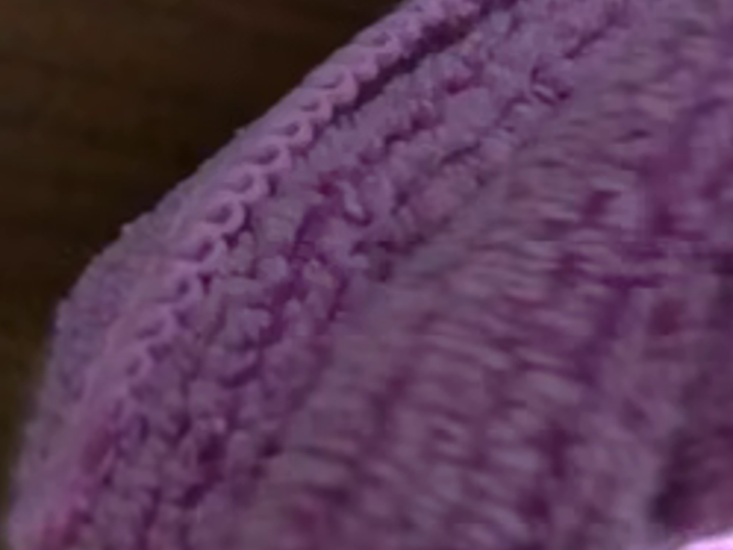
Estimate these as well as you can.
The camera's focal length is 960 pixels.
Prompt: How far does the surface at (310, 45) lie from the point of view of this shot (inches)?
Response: about 3 in

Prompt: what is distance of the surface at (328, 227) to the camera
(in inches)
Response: about 3 in

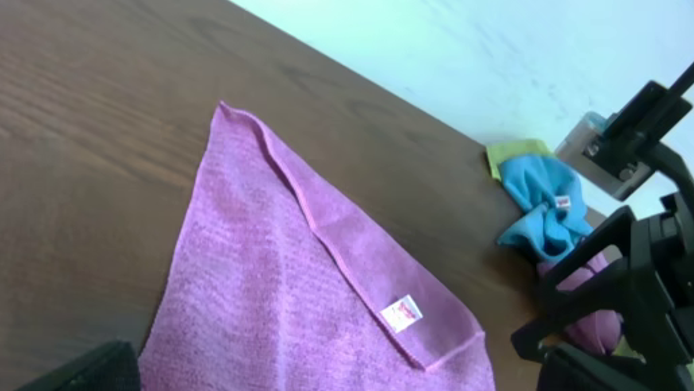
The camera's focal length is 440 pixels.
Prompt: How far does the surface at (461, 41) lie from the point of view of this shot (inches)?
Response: about 27 in

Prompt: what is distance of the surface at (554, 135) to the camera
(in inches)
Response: about 33 in

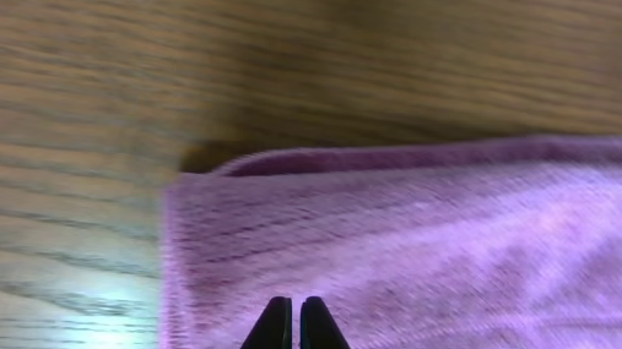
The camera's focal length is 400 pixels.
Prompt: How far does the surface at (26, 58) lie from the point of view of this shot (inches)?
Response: about 6 in

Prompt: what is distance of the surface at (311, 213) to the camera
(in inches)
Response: about 7 in

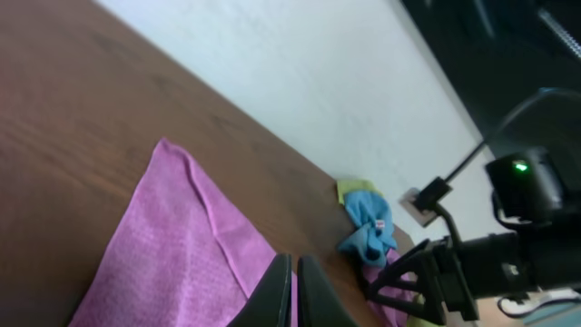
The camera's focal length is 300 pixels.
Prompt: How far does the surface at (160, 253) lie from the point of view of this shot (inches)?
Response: about 11 in

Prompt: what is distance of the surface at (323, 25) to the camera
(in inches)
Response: about 23 in

